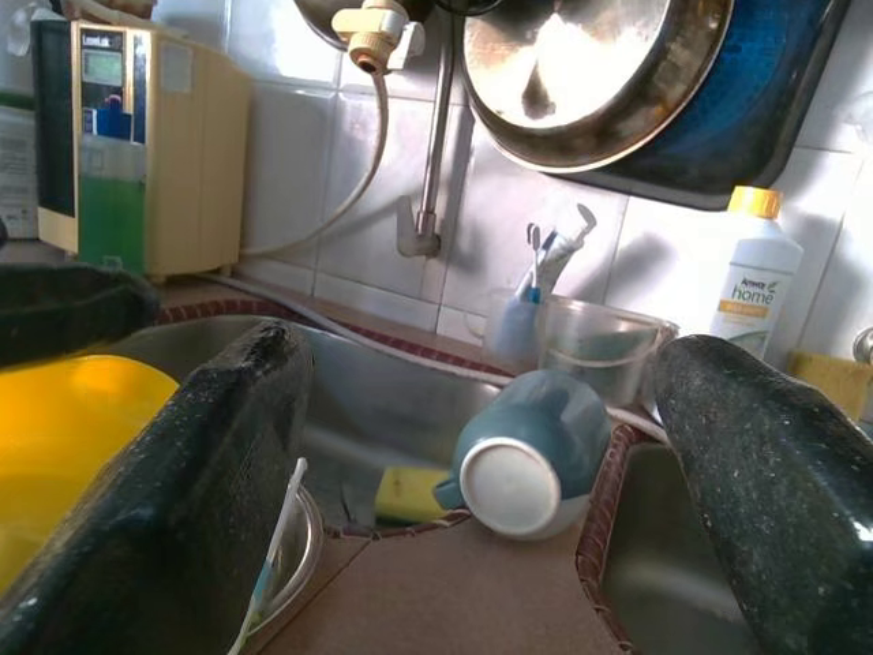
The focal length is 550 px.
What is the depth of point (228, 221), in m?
0.733
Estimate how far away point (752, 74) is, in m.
0.472
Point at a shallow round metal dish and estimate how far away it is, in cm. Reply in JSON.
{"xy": [577, 81], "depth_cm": 50.4}
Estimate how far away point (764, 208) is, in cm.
46.8
